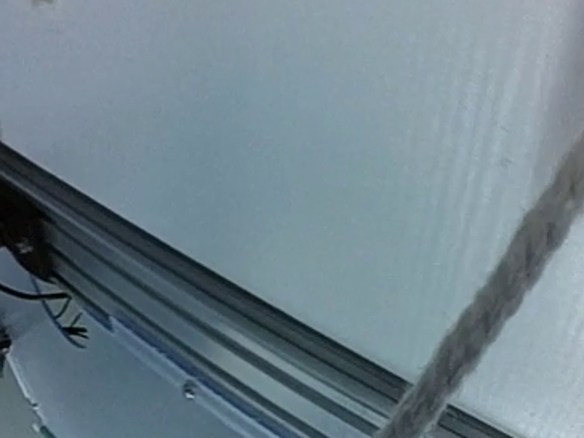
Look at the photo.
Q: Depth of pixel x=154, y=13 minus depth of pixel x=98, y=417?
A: -0.315 meters
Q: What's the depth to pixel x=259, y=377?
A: 0.281 meters
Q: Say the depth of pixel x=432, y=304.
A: 0.199 meters
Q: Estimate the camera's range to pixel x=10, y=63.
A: 0.367 meters
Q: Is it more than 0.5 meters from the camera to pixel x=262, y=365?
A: No
